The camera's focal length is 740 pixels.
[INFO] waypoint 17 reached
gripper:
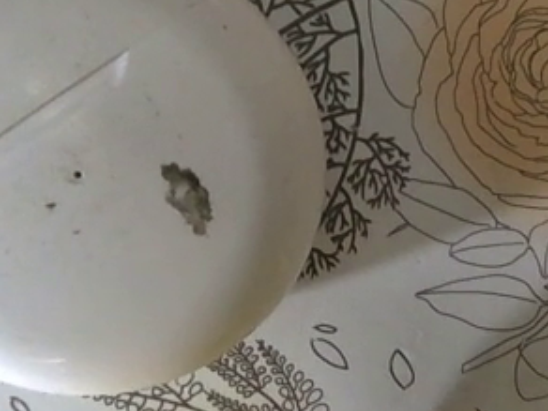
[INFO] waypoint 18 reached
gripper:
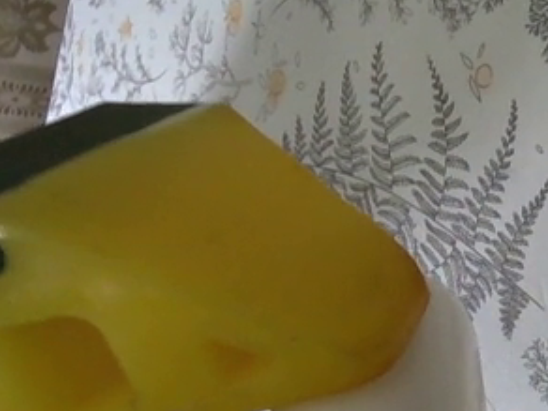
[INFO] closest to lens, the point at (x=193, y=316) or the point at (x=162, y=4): the point at (x=193, y=316)
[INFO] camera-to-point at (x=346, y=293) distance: 7 cm
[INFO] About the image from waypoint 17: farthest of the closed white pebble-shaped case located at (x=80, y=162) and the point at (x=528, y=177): the point at (x=528, y=177)
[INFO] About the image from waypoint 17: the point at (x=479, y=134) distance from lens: 10 cm
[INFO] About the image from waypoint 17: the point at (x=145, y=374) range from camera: 8 cm
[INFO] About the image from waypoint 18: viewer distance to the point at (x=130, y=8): 49 cm
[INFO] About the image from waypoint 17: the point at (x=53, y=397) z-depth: 10 cm
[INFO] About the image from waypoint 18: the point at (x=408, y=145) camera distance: 26 cm
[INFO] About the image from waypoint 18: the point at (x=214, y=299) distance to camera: 6 cm
